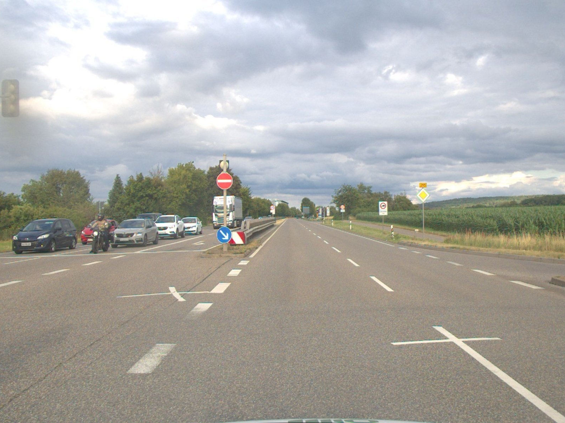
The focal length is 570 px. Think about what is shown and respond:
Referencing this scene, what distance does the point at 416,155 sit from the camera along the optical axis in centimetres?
3216

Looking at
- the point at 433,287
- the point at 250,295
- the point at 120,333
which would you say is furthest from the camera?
the point at 433,287

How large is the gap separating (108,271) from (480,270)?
36.1 feet

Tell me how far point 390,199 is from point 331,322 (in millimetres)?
46776

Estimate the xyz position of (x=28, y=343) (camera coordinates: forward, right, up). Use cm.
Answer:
(719, -314, -155)

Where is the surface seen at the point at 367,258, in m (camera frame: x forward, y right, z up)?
(21.20, 3.17, -1.67)

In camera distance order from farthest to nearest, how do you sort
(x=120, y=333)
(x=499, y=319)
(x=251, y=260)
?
(x=251, y=260)
(x=499, y=319)
(x=120, y=333)

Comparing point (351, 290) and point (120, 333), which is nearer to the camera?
point (120, 333)

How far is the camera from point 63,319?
879 centimetres

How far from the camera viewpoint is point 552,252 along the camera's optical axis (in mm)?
21703

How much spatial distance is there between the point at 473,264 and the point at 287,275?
25.5 feet

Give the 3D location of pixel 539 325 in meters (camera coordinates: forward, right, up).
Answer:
(8.21, 3.75, -1.60)

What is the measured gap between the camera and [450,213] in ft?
184

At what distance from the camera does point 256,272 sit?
616 inches

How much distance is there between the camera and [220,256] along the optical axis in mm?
20008

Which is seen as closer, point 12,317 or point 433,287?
point 12,317

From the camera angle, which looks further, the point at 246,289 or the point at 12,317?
the point at 246,289

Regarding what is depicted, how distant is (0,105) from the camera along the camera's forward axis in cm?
2183

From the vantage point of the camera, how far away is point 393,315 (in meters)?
9.06

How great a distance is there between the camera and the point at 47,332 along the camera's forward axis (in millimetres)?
7817

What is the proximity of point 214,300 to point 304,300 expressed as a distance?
65.8 inches

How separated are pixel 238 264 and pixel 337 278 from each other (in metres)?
4.44

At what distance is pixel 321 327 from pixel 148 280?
712 cm
